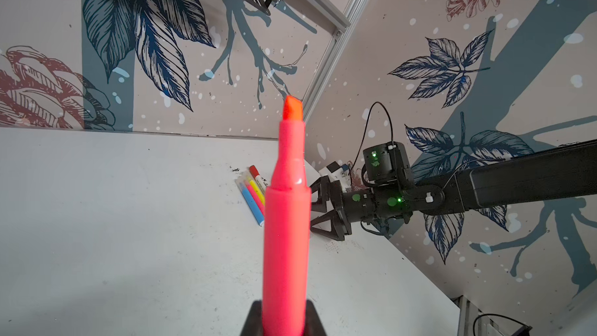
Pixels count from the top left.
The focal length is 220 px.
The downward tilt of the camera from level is 23°.
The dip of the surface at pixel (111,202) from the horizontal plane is 0°.
